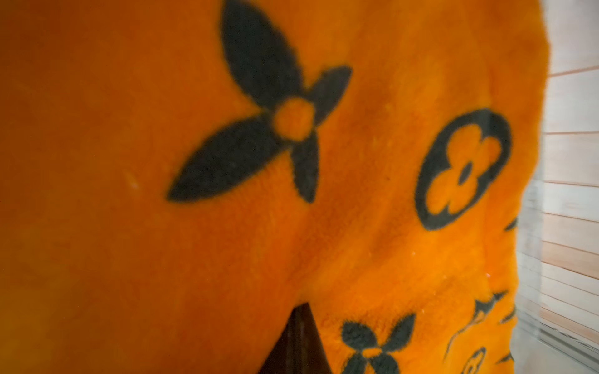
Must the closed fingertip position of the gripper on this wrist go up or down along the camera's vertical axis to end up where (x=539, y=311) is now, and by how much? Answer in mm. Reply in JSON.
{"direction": "down", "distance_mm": 175}

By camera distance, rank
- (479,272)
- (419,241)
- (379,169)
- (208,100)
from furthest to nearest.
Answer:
(479,272) → (419,241) → (379,169) → (208,100)

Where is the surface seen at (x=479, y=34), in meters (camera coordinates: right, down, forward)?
(0.077, -0.060, 0.088)

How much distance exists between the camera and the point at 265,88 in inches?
2.61

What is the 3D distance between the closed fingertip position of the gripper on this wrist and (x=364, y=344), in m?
0.051

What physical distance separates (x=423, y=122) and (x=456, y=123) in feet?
0.068

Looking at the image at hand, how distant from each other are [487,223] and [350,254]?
10.5 cm

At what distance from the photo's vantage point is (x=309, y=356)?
0.063 metres

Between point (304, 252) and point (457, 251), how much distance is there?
105mm

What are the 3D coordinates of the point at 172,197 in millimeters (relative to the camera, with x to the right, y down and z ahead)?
(-38, 3, 65)

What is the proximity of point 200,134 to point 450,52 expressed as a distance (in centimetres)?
10.0

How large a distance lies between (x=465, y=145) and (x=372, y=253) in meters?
0.066

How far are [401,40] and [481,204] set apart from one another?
107 mm

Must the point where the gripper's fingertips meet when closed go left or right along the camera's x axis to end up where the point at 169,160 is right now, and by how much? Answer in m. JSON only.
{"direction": "left", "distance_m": 0.038}

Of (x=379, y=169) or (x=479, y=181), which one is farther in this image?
(x=479, y=181)

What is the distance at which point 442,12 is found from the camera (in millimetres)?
79

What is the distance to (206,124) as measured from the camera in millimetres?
64

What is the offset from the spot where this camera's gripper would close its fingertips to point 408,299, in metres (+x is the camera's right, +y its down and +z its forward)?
(0.065, 0.011, 0.026)

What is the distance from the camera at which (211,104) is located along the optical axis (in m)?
0.063

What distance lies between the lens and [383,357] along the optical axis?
0.405 feet

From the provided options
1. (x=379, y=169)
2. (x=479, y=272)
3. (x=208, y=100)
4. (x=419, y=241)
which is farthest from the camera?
(x=479, y=272)

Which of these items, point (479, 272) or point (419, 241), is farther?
point (479, 272)

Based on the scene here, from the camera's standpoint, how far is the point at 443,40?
0.082 metres

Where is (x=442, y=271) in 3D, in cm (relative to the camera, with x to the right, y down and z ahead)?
(8.8, 4.7, 12.6)

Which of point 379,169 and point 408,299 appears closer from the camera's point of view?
point 379,169

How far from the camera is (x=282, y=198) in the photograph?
0.079 metres

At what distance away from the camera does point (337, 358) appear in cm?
10.5
